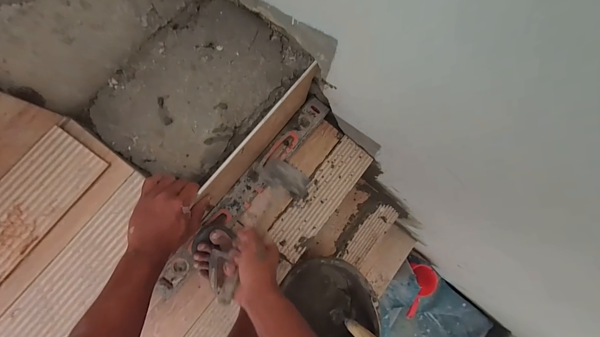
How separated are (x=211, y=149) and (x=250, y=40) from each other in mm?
222

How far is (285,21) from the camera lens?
431mm

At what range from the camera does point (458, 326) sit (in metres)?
1.69

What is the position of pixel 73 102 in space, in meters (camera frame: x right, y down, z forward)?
(-0.372, -0.109, 0.431)

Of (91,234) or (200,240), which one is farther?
(200,240)

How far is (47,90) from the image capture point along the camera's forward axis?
1.267ft

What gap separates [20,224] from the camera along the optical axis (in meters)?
0.40

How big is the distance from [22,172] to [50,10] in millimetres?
244

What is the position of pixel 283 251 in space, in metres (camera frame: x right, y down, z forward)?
(-0.040, 0.203, 0.642)

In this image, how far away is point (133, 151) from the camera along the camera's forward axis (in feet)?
1.51

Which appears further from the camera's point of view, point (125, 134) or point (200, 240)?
point (200, 240)

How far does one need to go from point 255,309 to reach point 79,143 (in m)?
0.38

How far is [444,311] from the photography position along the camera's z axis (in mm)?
1607

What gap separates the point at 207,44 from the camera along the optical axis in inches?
19.44

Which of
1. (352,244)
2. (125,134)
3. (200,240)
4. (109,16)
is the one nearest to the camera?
(109,16)

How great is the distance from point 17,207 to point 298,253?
20.18 inches

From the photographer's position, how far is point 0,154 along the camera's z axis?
1.228 ft

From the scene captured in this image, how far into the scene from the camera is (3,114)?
13.38 inches

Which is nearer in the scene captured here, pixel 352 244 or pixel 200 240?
pixel 200 240

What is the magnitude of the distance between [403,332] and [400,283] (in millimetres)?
655

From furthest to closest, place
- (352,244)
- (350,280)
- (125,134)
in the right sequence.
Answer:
(352,244) → (350,280) → (125,134)

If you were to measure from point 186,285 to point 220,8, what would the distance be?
23.57 inches

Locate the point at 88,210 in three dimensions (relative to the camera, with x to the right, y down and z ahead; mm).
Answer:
(-332, 66, 413)
